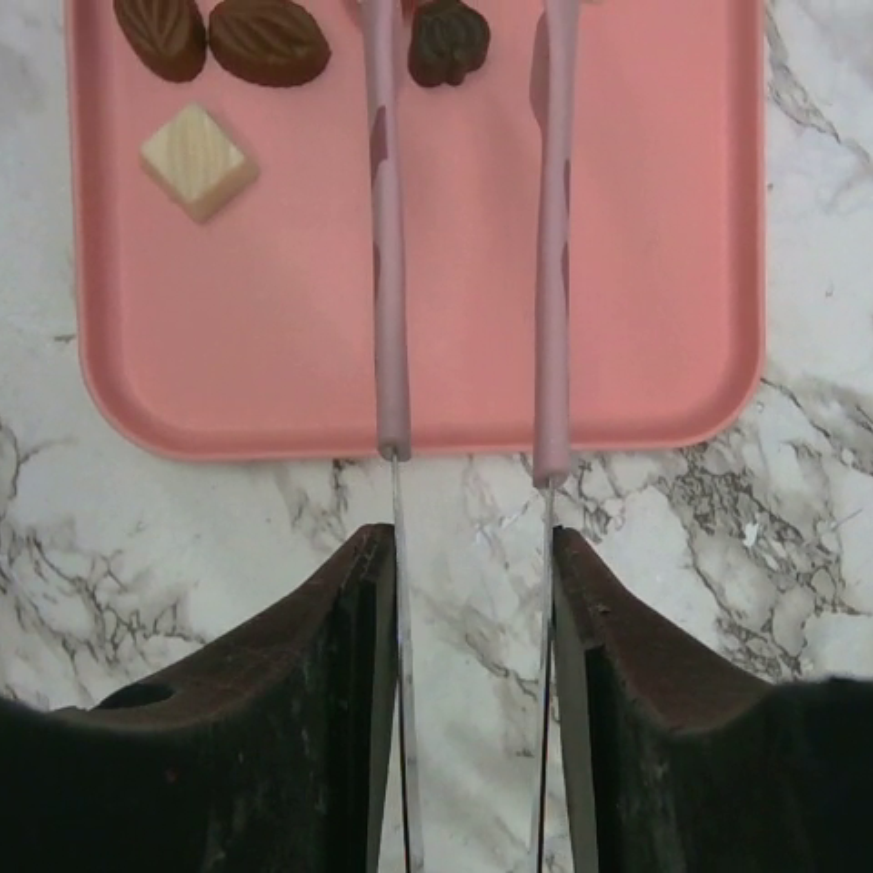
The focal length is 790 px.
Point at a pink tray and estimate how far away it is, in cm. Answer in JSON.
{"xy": [228, 317], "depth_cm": 25.4}
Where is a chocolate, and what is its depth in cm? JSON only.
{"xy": [270, 46], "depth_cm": 23.9}
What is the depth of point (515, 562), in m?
0.275
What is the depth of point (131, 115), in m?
0.247
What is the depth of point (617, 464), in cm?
27.9
